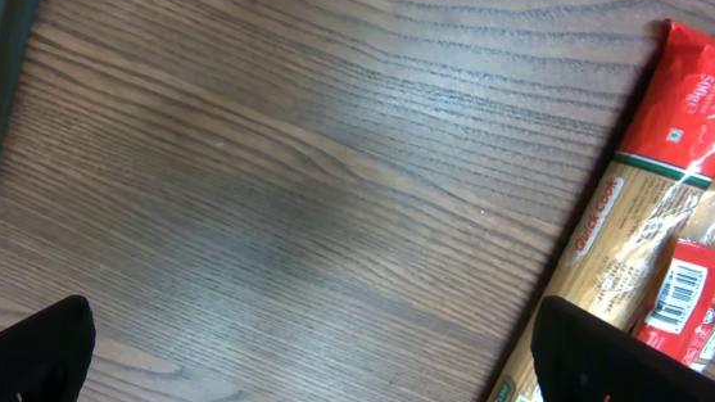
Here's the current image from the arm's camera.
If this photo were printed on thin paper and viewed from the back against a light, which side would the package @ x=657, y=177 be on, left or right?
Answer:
left
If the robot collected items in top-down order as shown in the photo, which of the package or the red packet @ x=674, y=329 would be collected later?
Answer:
the red packet
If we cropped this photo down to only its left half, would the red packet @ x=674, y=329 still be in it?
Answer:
no
